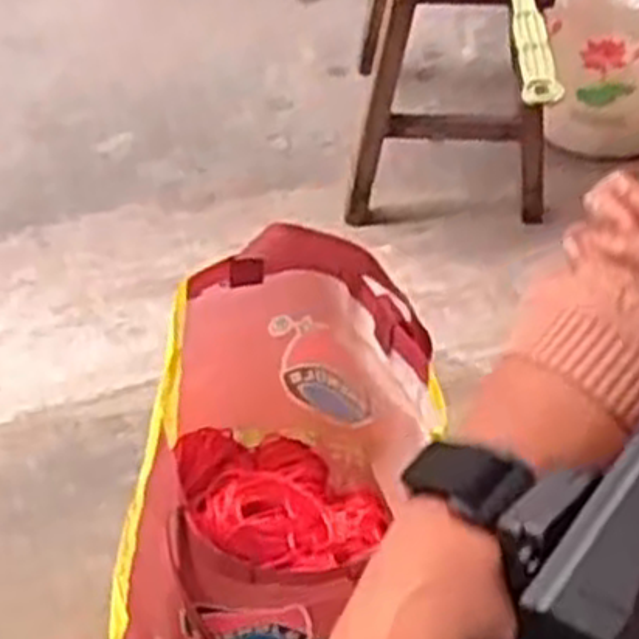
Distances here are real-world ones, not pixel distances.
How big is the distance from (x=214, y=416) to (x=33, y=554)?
24.4 cm

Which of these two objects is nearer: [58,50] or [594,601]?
[594,601]

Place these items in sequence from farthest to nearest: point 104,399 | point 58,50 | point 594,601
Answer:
point 58,50, point 104,399, point 594,601

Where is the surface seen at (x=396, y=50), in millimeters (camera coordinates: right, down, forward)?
(71, -247, 1116)

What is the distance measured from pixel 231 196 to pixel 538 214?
0.330 m

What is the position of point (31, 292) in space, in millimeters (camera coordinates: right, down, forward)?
(-302, -27, 1197)

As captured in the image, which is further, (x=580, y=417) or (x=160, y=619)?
(x=160, y=619)

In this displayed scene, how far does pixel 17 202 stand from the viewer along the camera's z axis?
4.253 ft

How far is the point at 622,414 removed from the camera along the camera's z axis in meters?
0.369

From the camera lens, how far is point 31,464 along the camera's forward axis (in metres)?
1.024

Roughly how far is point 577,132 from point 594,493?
0.953 meters

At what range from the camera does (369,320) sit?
2.526 ft

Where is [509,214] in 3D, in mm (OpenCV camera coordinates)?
(202, -108, 1253)

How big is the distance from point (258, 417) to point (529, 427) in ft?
1.652

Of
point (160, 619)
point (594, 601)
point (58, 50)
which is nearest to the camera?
point (594, 601)

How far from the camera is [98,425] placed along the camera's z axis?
3.437 feet

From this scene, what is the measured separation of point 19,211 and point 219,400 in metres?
0.548

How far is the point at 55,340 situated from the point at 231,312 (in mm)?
399

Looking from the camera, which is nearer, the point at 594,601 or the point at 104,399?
the point at 594,601

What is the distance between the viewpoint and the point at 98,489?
3.274 feet

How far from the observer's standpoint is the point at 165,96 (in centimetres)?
139.2

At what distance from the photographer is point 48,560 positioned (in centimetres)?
95.8

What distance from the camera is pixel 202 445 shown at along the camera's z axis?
0.843 meters
